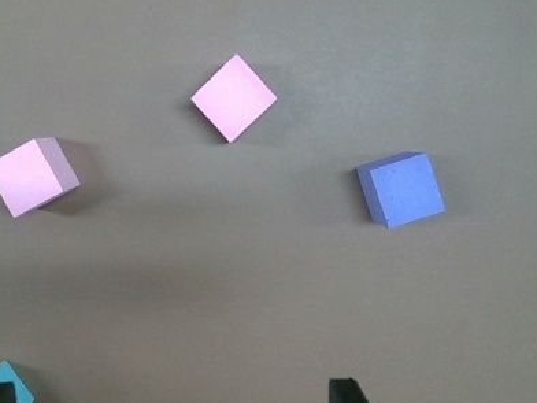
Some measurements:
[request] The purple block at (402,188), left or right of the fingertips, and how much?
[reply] right: 20.0 centimetres
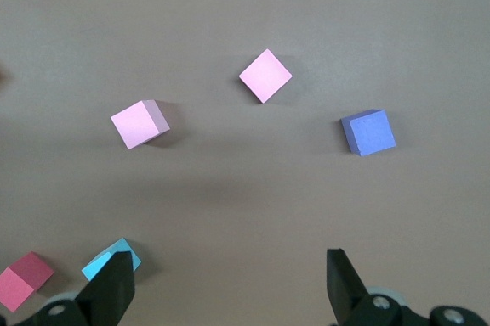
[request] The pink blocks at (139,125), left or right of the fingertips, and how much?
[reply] left: 16.5 centimetres
